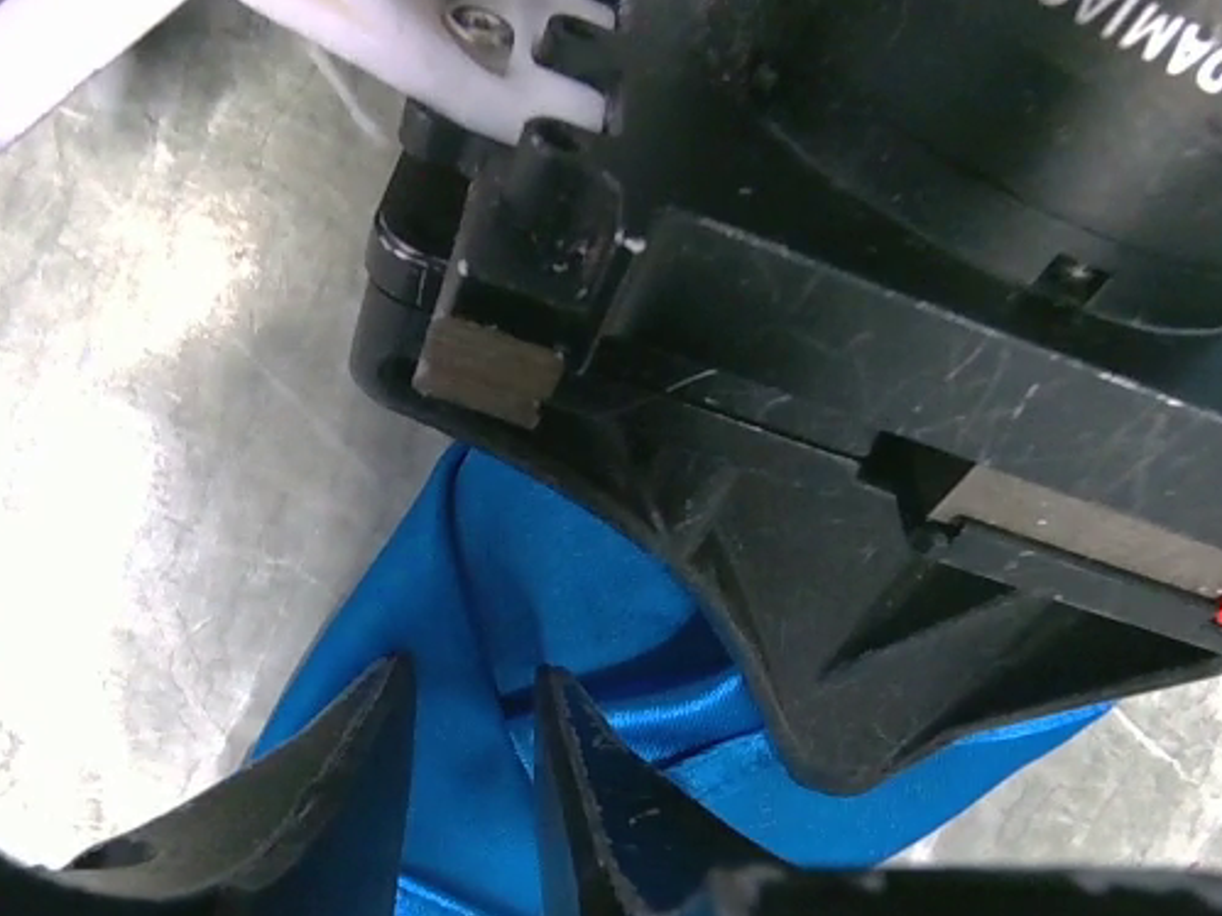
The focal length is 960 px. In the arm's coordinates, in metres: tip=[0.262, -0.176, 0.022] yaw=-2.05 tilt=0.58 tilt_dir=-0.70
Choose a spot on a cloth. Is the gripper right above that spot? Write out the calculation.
Cloth: pixel (495, 581)
Where the gripper would land: (468, 664)
Gap right in the picture ≈ 0.004 m
Gap up in the picture ≈ 0.013 m
Picture right, in the arm's axes = (cos(yaw), sin(yaw)) = (cos(-2.05), sin(-2.05)) = (-0.461, -0.887)
Picture up, in the arm's axes = (-sin(yaw), cos(yaw)) = (0.887, -0.461)
Move = gap right * picture right + gap up * picture up = 0.004 * (-0.461, -0.887) + 0.013 * (0.887, -0.461) = (0.010, -0.010) m
Goal = tip + move = (0.262, -0.176) + (0.010, -0.010) = (0.272, -0.186) m
Distance to move = sqrt(0.010^2 + (-0.010)^2) = 0.014 m
Lined up (within 0.02 m)? 0.014 < 0.02, so yes
